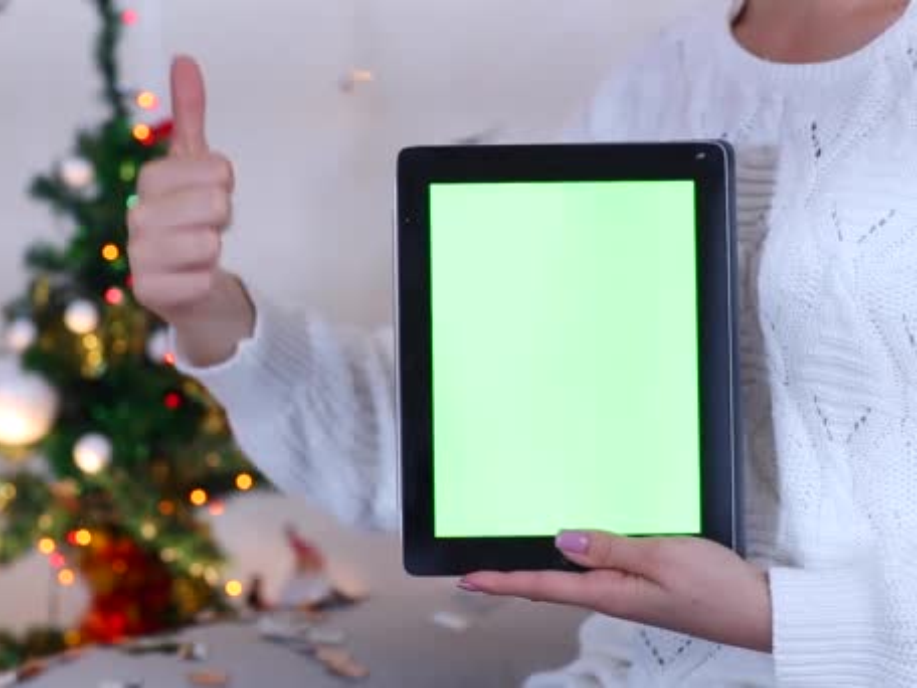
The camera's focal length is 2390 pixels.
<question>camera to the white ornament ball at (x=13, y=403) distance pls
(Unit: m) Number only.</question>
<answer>2.036</answer>
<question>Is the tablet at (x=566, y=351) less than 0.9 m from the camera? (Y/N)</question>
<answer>N.</answer>
